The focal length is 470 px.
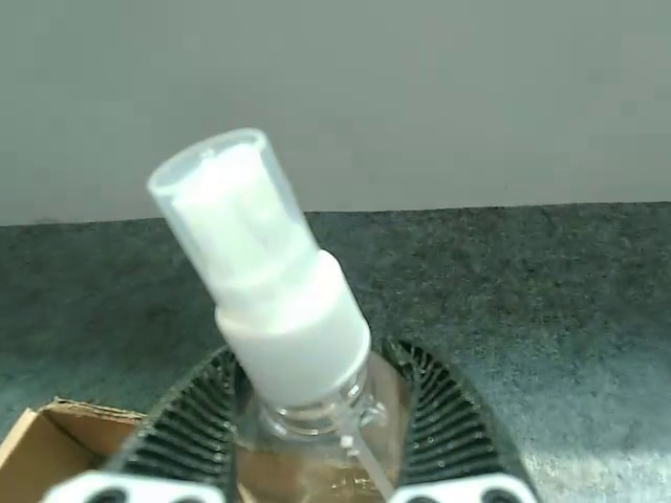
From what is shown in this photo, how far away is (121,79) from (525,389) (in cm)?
23.7

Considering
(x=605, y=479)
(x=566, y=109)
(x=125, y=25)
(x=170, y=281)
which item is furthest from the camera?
(x=170, y=281)

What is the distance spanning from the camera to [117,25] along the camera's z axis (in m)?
0.21

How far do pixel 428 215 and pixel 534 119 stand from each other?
0.08 metres

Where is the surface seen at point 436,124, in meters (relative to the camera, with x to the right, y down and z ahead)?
(0.046, -0.067, 0.246)

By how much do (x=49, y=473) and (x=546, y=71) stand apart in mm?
270

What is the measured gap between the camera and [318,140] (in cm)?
25.4

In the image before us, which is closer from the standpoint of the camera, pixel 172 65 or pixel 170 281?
pixel 172 65

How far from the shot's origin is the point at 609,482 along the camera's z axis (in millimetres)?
180

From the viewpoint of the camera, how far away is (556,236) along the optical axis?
26.7 centimetres

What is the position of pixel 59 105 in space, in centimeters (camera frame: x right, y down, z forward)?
(-14.6, -7.4, 23.9)

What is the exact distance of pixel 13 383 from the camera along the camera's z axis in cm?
22.5

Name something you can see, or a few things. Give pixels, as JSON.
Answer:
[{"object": "capped bottle", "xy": [275, 304]}]

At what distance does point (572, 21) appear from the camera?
0.678 ft

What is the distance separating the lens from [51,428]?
0.577ft

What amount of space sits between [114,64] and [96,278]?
11.6cm

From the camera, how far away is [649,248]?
0.841 ft

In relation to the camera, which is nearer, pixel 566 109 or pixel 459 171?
pixel 566 109
